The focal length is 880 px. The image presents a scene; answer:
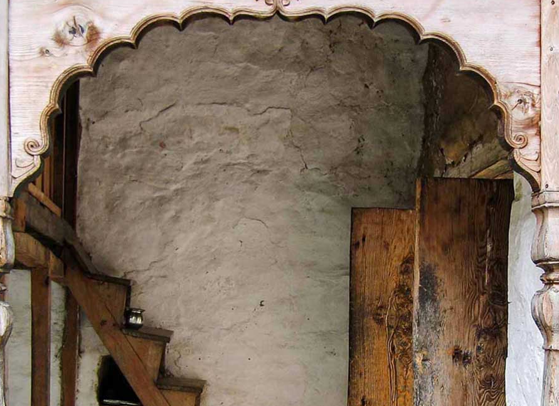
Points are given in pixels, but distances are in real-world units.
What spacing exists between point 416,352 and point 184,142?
5.43ft

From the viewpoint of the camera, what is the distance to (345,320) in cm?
427

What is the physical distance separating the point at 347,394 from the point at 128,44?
2.35 m

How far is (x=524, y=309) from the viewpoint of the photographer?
294 cm

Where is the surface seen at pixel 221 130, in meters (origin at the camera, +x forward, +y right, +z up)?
(4.33, -0.29, 0.36)

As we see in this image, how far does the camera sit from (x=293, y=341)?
4279mm

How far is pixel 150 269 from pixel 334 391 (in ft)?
3.50

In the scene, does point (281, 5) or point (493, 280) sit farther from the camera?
point (493, 280)

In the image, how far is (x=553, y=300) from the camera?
2.29 m

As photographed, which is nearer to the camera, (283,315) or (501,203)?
(501,203)

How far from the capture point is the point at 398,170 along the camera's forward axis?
4327 mm

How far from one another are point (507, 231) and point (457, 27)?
116 centimetres

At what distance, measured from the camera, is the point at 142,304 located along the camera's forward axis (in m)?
4.30

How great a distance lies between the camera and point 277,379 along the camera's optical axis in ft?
14.0

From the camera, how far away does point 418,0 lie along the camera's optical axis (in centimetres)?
234

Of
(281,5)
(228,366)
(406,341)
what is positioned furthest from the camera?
(228,366)

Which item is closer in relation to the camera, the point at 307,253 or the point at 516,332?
the point at 516,332

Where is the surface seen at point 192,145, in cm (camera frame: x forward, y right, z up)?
(433, -43, 28)

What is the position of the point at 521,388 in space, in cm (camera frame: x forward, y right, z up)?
(298, 81, -62)

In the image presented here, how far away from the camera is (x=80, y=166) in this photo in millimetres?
4336

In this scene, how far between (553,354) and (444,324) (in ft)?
3.30

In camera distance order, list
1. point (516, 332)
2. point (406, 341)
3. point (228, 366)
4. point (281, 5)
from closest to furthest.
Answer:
point (281, 5)
point (516, 332)
point (406, 341)
point (228, 366)

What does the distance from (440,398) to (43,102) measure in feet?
6.04
